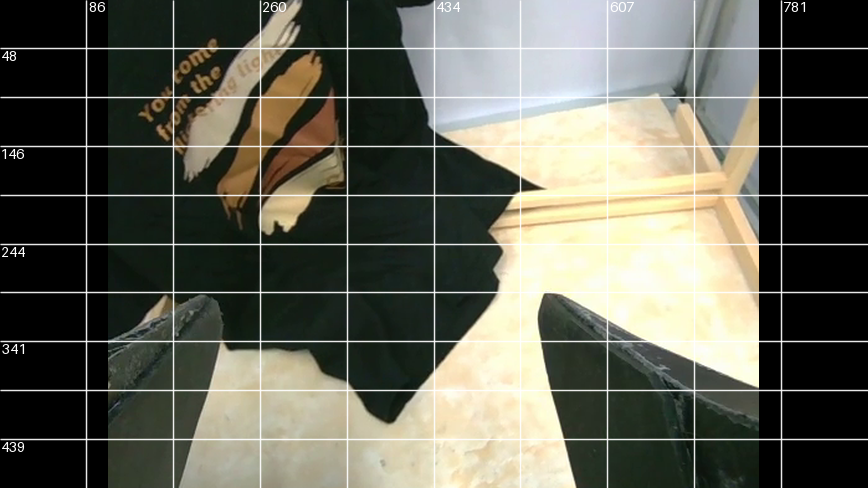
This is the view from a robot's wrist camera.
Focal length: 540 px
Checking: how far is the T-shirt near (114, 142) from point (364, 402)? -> Best guess: 29.7 cm.
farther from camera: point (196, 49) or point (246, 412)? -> I'd go with point (246, 412).
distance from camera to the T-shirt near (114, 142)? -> Depth: 37.0 cm.
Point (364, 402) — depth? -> Depth: 48.3 cm.
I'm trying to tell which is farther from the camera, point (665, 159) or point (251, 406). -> The more distant is point (665, 159).
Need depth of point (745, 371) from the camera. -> The depth is 46.9 cm.
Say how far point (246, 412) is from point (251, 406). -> Estimated: 0.7 cm.
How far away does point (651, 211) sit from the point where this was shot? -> Close to 57.5 cm.
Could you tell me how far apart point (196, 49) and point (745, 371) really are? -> It's about 51.9 cm.
